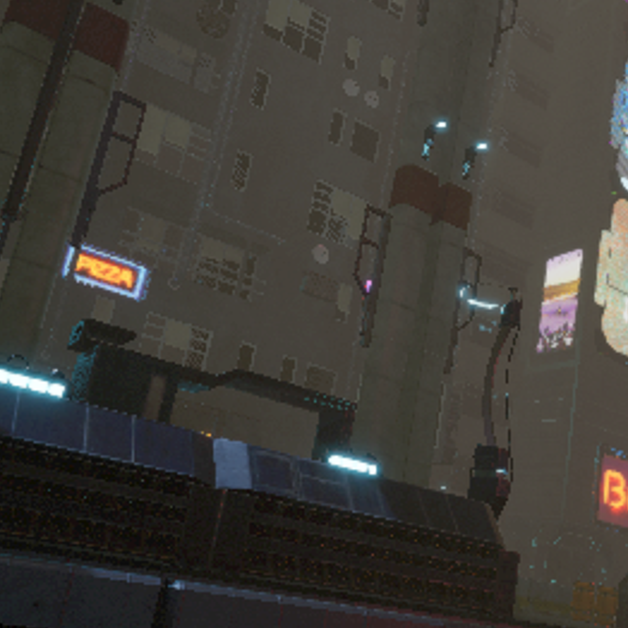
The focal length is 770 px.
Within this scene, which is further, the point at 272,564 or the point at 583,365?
the point at 583,365

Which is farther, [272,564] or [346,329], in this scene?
[346,329]

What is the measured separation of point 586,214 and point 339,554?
78.7ft

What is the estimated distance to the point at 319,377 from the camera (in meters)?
24.9

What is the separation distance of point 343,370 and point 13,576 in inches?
658

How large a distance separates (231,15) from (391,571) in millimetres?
19486

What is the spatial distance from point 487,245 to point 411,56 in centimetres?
856

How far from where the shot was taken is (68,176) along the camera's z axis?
14921mm

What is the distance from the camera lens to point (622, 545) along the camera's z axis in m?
29.0

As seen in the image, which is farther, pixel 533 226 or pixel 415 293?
pixel 533 226

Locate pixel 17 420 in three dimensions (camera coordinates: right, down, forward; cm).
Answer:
(-393, 145, 1035)

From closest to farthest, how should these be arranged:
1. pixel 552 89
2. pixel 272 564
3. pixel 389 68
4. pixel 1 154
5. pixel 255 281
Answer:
pixel 272 564, pixel 1 154, pixel 255 281, pixel 389 68, pixel 552 89

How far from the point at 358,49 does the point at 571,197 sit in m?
11.6

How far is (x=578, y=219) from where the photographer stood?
1263 inches

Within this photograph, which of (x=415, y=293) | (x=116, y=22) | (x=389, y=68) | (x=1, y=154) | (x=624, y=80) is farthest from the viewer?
(x=624, y=80)

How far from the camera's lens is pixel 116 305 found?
21948 millimetres

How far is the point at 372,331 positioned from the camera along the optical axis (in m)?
18.1

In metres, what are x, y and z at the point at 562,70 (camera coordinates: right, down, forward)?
(11.76, -11.36, 36.30)

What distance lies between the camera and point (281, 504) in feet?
38.4

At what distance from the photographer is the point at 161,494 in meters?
10.9

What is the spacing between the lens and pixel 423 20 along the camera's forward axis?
20.6 meters

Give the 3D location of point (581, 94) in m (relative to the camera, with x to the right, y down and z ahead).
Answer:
(12.07, -9.75, 34.51)

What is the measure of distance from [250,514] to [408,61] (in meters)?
21.8
